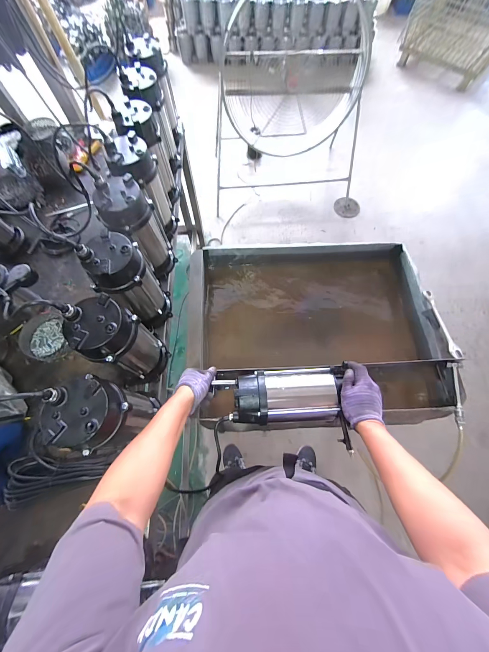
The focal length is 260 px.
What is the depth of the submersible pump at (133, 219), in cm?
74.6
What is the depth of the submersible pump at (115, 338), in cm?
62.6
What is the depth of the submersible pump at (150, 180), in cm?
80.3
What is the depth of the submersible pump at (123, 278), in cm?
68.4
